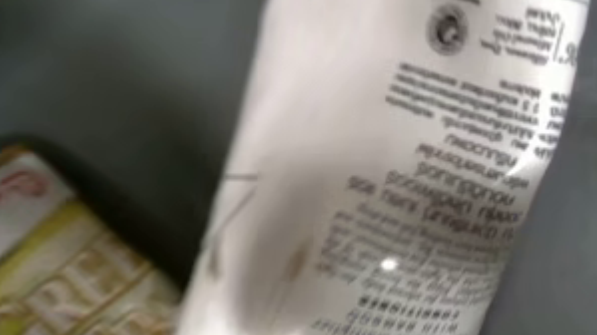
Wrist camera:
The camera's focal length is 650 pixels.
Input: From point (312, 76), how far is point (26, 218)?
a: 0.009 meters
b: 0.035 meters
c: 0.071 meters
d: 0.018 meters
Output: c: 0.071 meters
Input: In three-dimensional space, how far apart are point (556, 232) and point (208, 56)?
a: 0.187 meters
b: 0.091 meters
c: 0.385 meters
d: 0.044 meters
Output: b: 0.091 meters
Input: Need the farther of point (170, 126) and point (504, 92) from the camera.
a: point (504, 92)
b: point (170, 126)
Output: b: point (170, 126)
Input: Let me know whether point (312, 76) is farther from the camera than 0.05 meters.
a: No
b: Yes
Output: b: Yes
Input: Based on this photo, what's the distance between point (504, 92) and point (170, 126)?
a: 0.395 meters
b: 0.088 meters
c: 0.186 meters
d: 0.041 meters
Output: b: 0.088 meters
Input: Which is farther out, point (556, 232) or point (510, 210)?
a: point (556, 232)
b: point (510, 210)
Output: a: point (556, 232)
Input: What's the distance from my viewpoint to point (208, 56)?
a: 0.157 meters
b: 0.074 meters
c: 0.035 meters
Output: a: 0.157 meters
